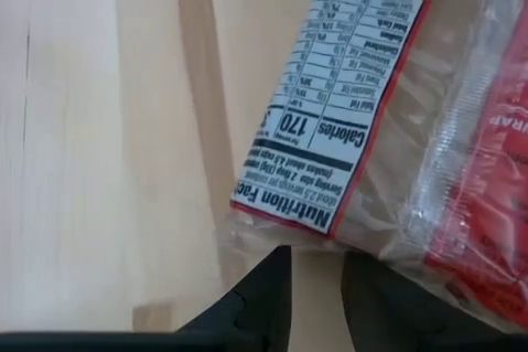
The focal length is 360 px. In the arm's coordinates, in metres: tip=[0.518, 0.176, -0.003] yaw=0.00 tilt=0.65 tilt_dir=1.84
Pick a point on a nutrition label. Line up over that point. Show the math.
Nutrition label: pixel (314, 131)
Going straight down, the gripper lands at: (320, 261)
Error right in the picture ≈ 0.002 m
Error up in the picture ≈ 0.028 m
Picture right, in the arm's axes = (cos(yaw), sin(yaw)) = (cos(0.00), sin(0.00)) = (1.000, 0.000)
Picture up, in the arm's axes = (-sin(yaw), cos(yaw)) = (0.000, 1.000)
Move = error right × picture right + error up × picture up = 0.002 × (1.000, 0.000) + 0.028 × (0.000, 1.000) = (0.002, 0.028) m
Goal = tip + move = (0.518, 0.176) + (0.002, 0.028) = (0.520, 0.204) m
Length of the move = √(0.002² + 0.028²) = 0.028 m
Already lined up (within 0.02 m)? 0.028 ≥ 0.02, so no
